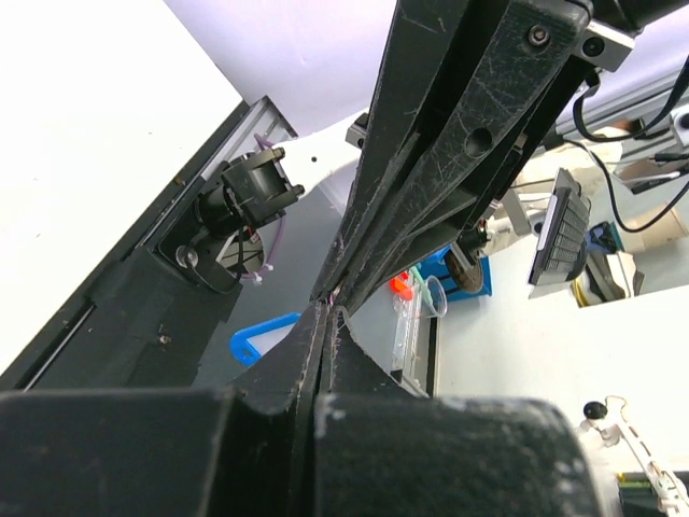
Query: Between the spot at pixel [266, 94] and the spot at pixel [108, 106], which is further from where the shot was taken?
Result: the spot at pixel [266, 94]
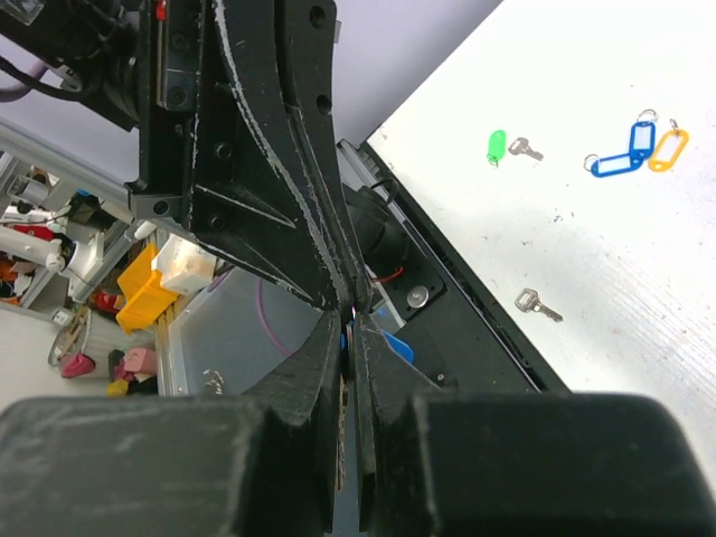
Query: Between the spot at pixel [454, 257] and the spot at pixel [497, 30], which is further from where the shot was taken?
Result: the spot at pixel [497, 30]
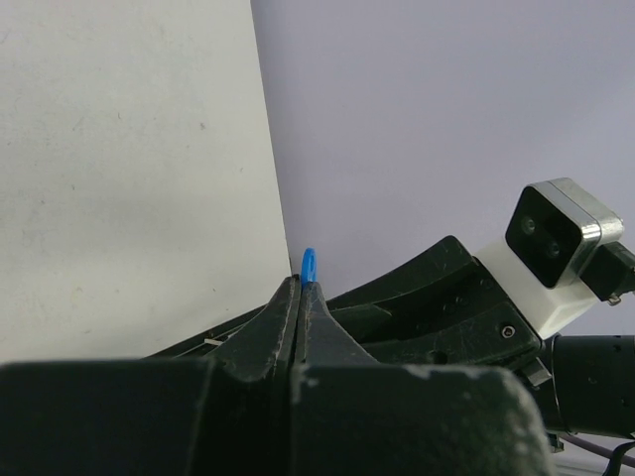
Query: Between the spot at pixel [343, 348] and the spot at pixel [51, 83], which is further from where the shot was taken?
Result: the spot at pixel [51, 83]
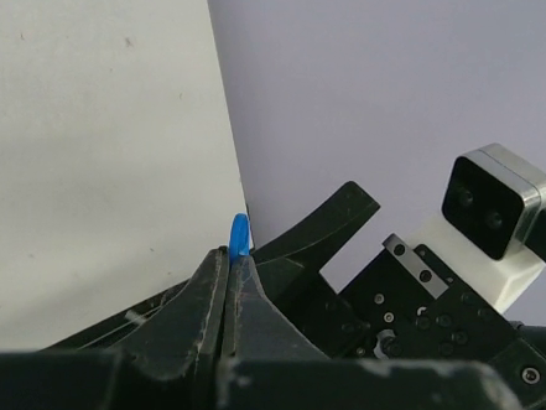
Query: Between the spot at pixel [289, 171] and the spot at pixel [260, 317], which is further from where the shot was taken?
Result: the spot at pixel [289, 171]
